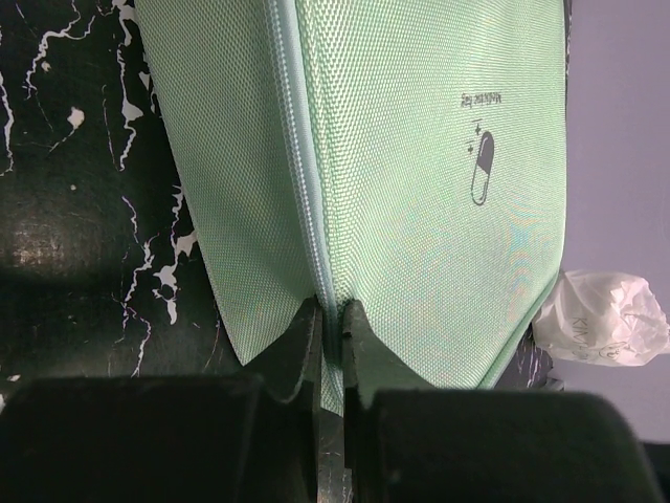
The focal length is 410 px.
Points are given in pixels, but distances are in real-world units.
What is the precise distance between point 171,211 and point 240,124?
0.068 metres

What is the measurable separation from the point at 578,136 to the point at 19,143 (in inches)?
30.50

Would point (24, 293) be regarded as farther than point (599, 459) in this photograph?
Yes

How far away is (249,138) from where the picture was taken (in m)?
0.132

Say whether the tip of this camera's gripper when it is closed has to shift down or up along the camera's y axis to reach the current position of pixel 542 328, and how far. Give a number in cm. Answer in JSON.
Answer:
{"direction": "down", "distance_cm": 8.0}

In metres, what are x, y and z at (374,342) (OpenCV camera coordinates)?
(0.009, 0.021, 0.101)

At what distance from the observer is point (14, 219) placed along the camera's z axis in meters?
0.139

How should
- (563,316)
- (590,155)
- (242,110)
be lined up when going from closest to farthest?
(242,110), (563,316), (590,155)

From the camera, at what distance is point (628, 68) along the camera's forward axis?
64.7 centimetres

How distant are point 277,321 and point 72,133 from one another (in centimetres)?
10.5

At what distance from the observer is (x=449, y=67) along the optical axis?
0.574ft

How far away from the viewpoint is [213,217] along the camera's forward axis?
0.530 feet

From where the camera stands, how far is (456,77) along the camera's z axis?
0.591 feet

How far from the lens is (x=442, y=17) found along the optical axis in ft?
0.549

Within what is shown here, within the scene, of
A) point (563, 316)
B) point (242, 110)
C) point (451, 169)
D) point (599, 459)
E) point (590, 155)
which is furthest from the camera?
point (590, 155)

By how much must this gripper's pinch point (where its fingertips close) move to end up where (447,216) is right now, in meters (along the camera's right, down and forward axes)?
(0.052, -0.037, 0.034)

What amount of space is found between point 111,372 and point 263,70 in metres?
0.132

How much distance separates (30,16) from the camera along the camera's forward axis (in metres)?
0.140

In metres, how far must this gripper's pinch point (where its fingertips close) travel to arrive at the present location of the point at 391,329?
0.026

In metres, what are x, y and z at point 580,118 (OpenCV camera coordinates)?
(0.415, -0.232, 0.688)

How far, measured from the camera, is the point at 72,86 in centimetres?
15.0

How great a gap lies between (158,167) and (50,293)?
0.065 meters

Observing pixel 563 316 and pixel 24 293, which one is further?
pixel 563 316

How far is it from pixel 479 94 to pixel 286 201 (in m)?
0.122

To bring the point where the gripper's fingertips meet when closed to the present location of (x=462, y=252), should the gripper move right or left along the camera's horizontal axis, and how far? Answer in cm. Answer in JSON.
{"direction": "right", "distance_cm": 6.2}

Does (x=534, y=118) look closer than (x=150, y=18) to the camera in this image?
No

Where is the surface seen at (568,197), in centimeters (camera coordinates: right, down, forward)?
(40.1, -10.0, 69.9)
